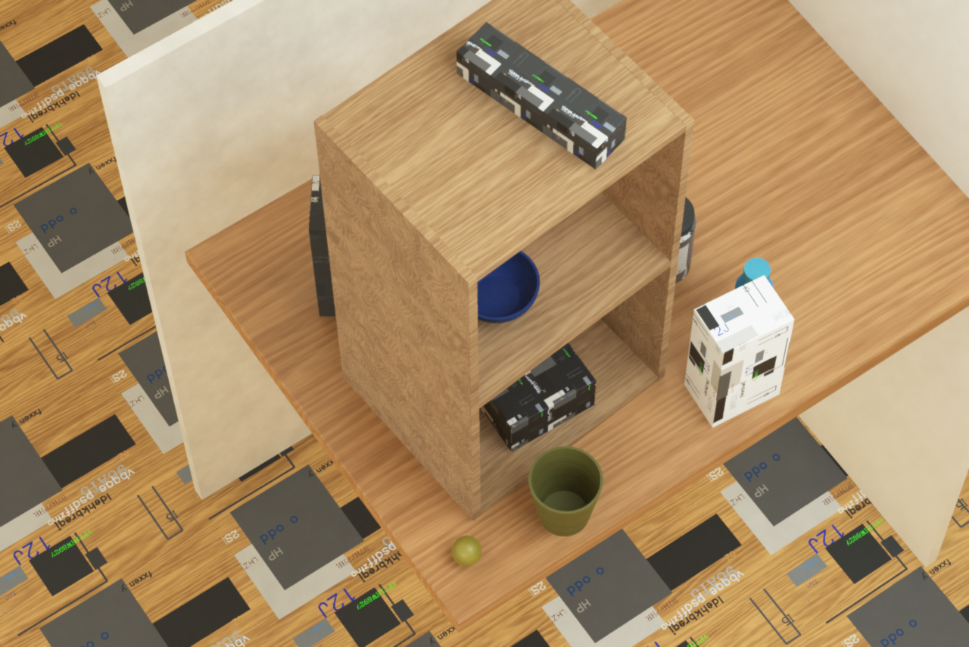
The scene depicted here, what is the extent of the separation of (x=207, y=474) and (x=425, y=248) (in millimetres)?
1448

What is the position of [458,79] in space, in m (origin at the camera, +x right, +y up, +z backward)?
(-0.026, 0.241, -2.606)

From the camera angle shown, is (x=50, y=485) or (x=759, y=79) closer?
(x=759, y=79)

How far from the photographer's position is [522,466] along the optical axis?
2.989 metres

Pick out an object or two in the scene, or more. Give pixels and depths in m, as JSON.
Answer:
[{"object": "ball", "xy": [466, 551], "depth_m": 2.915}]

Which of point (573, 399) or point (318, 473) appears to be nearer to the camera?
point (573, 399)

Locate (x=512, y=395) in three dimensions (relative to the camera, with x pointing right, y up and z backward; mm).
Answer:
(31, -81, -2963)

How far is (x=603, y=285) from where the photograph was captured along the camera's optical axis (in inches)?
110.11

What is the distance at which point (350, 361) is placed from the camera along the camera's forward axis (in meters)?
2.990

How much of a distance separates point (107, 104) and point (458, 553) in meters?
0.659

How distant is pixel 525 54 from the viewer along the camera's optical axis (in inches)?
101.26

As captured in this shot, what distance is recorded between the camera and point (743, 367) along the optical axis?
292.5 cm

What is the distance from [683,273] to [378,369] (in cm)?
41.0

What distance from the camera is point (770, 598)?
3.879 metres

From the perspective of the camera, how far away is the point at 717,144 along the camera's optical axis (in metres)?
3.209

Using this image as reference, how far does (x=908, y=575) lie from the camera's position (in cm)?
389.6

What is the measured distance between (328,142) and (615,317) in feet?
1.880

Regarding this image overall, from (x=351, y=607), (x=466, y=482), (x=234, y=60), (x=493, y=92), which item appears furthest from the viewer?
(x=351, y=607)
